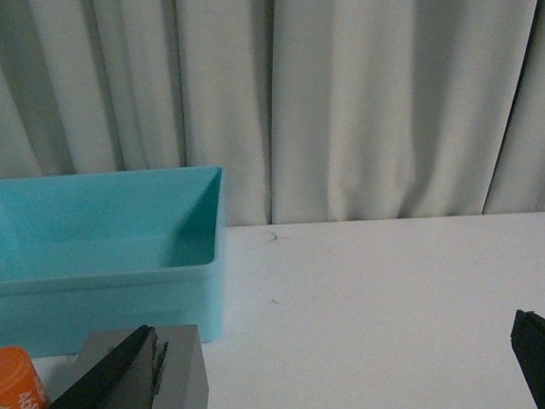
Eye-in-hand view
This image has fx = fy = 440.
Tell me if point (120, 397) is farther away than point (53, 80). Write 1 for yes and 0 for no.
0
Guess how far point (274, 243) is from the lens. Round it.
61 cm from the camera.
What distance is point (461, 173) from the camera at? Round it.
Depth: 62 cm.
Any idea how far point (461, 173) is from point (6, 205)? Round it.
They're about 63 cm apart.
Estimate the distance between the camera and point (178, 27). Round it.
Somewhere near 51 cm.
Estimate the camera's range to point (6, 205). Round it.
It's roughly 60 cm from the lens.
How far away from the viewer does point (11, 132) sit? Round it.
Somewhere near 57 cm.
